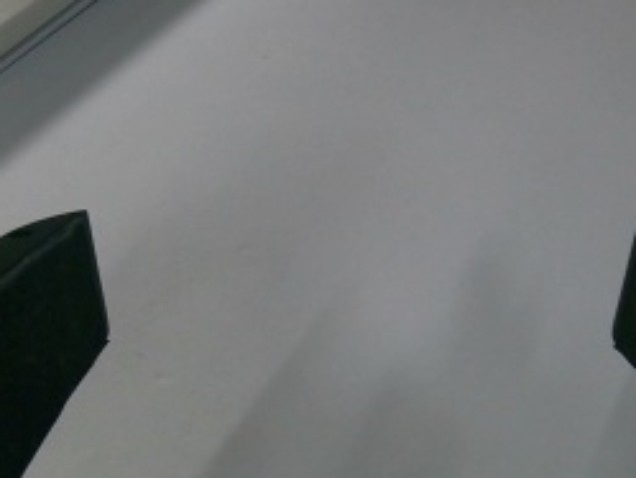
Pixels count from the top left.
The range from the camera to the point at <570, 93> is 7.1 in.
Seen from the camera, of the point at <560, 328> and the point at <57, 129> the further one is the point at <57, 129>.
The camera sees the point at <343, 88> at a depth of 7.6 in.
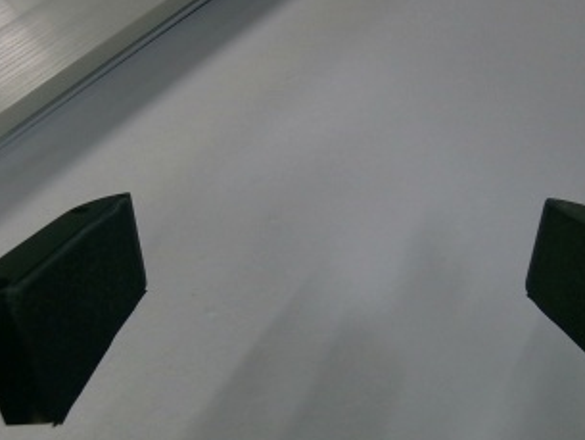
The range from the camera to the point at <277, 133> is 7.5 in.
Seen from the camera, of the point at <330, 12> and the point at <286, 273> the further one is the point at <330, 12>.
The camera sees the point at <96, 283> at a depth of 3.1 in.
